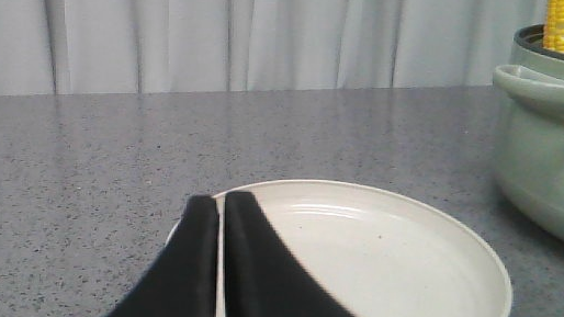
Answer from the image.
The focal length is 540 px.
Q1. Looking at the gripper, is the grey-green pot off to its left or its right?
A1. right

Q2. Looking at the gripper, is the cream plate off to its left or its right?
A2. right

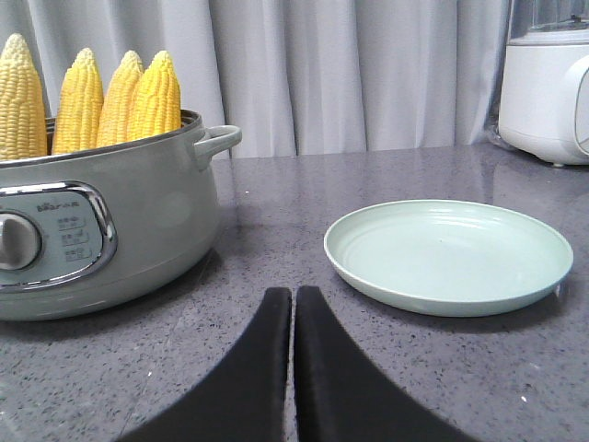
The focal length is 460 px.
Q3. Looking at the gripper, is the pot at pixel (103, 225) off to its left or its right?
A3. left

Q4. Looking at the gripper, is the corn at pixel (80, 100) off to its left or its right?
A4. left

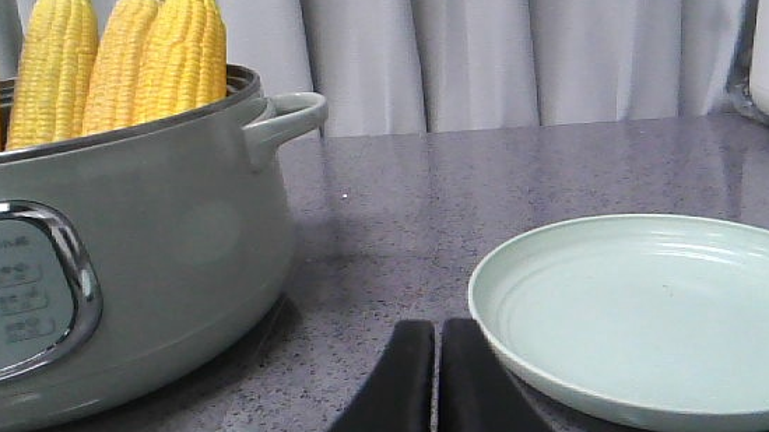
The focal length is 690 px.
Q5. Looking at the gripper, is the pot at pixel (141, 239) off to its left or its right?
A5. left

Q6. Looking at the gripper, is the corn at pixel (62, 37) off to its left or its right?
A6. left

